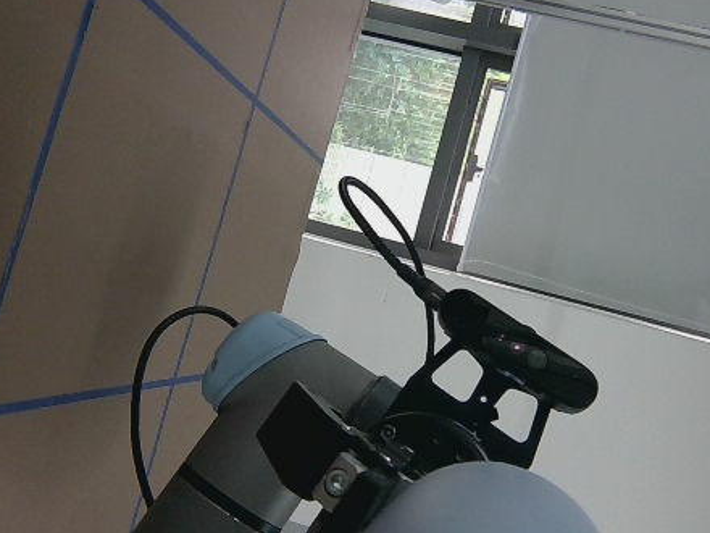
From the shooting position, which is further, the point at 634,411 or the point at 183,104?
the point at 634,411

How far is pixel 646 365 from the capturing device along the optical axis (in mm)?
2383

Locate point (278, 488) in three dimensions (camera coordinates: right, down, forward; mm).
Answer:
(-48, 141, 485)

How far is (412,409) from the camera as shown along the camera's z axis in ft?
1.24

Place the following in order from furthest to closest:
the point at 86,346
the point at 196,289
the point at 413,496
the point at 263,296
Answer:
the point at 263,296
the point at 196,289
the point at 86,346
the point at 413,496

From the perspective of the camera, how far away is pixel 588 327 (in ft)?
7.93

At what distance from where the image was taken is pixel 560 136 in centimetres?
258.5

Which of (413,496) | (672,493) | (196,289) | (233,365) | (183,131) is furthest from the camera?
(672,493)

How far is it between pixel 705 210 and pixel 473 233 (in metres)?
0.80

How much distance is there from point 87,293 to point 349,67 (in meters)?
0.80

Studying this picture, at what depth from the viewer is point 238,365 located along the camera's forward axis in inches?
19.03

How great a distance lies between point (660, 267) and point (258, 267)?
5.715 ft

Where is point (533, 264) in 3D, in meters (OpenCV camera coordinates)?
(0.621, -0.008, 2.571)

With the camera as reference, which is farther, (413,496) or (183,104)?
(183,104)

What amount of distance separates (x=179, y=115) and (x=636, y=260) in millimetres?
2034

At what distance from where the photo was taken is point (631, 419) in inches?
93.71

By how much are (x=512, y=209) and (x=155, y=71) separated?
6.458ft

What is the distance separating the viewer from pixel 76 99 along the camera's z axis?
2.196 ft

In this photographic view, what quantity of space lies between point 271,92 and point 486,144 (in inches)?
74.88

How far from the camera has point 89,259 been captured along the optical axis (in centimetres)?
76.3

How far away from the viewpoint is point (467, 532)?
136mm

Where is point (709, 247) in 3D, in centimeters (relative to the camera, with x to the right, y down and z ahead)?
(120.9, -6.3, 247.7)

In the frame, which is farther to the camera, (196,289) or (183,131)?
(196,289)
